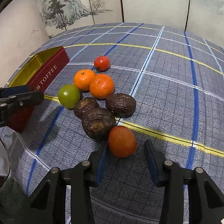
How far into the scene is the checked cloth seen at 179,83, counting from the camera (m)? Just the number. 0.171
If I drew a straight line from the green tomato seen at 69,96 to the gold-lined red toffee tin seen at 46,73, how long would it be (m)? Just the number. 0.127
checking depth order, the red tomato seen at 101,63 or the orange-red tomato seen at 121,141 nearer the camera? orange-red tomato
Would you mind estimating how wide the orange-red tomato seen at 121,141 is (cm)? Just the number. 2.9
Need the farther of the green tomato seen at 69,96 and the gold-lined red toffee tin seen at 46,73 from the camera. gold-lined red toffee tin
